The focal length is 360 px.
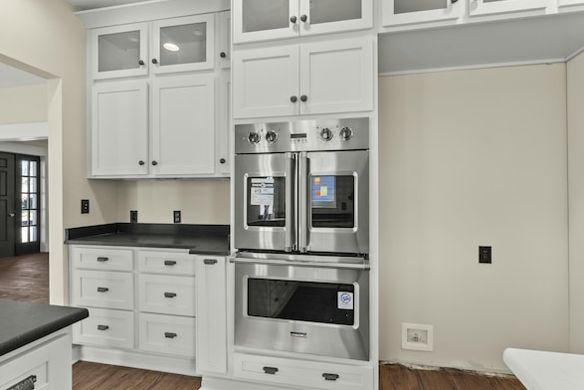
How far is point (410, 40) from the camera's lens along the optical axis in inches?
81.4

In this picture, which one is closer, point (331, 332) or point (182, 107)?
point (331, 332)

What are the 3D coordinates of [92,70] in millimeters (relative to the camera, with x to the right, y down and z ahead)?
(-1582, -987, 2843)

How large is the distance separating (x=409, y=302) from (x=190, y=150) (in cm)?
191

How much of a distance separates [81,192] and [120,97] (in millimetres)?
800

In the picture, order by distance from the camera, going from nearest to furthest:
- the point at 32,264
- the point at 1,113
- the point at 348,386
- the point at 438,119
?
1. the point at 348,386
2. the point at 438,119
3. the point at 1,113
4. the point at 32,264

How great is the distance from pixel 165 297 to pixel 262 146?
125 cm

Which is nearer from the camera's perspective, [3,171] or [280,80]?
[280,80]

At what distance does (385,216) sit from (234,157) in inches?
45.3

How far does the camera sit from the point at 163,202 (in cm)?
309

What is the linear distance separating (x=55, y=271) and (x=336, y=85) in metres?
2.41

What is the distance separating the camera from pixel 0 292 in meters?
4.53

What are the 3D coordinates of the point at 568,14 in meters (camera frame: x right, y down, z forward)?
(1.33, -0.87, 1.75)

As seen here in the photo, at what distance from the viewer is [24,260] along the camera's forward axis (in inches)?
262

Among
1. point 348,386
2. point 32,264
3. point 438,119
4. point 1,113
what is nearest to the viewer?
point 348,386

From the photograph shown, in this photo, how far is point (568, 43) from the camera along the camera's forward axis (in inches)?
81.7

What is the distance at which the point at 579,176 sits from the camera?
218 cm

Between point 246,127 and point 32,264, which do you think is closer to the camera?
point 246,127

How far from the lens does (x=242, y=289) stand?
216 cm

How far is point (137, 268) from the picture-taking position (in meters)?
2.53

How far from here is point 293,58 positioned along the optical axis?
210cm

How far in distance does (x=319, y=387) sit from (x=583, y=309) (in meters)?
1.62

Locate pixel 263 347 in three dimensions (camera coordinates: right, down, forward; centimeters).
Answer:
(-17, 89, 212)
